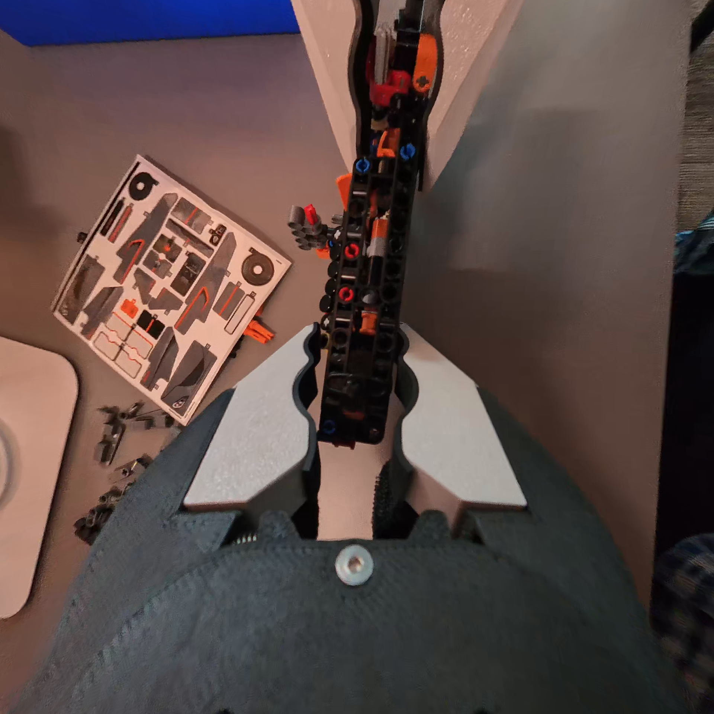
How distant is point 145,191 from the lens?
0.778 ft

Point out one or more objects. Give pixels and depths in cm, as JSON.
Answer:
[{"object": "grey table", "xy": [541, 270], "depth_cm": 19.6}, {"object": "lego assembly", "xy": [363, 293], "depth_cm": 10.8}]

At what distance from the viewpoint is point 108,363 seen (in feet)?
0.808

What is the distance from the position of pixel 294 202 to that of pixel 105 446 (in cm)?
24.1

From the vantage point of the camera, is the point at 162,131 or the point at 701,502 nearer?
the point at 701,502

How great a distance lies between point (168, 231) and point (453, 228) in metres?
0.216

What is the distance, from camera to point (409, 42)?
0.109m

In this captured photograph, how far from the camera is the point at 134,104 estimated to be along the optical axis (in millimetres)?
248

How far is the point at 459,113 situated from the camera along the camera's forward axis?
10.1 centimetres

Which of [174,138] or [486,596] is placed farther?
[174,138]

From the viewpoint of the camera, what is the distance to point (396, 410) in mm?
209

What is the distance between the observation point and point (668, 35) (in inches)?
7.33

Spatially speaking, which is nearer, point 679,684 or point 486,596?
point 486,596

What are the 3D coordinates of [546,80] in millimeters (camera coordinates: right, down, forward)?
(125, -182, 197)

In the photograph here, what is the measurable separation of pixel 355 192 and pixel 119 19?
0.295m

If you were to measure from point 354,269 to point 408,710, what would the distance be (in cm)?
10.4

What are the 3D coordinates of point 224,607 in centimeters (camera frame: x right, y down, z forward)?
(-2.0, 3.7, 4.5)

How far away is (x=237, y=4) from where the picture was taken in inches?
8.23
